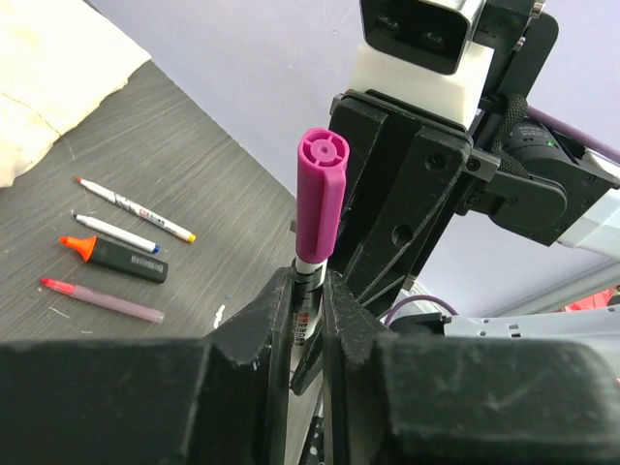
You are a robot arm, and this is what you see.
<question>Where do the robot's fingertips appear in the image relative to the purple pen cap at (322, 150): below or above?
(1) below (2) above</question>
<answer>1</answer>
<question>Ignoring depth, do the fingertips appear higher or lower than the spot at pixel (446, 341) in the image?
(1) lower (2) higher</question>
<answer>2</answer>
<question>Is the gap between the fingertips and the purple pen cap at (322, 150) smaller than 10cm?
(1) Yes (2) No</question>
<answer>1</answer>
